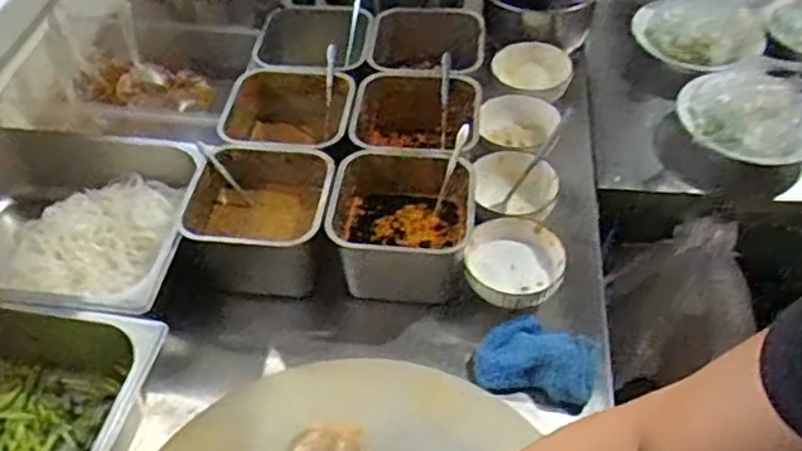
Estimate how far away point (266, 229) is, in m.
0.816
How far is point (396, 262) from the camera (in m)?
0.804
